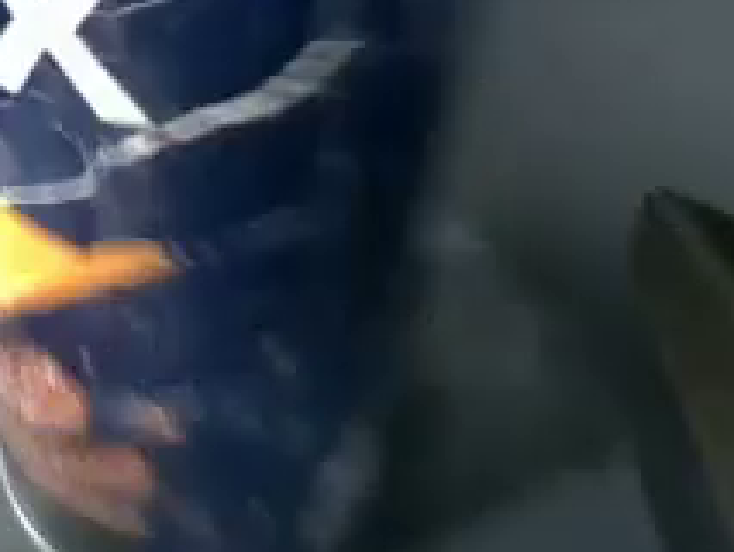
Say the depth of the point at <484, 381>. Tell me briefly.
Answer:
Approximately 0.222 metres.
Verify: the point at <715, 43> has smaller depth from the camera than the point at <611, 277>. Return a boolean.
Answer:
false
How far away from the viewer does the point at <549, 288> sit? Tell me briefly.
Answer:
Roughly 0.236 metres from the viewpoint.
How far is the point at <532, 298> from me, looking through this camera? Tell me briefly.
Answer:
The camera is 0.234 metres from the point at <532, 298>.
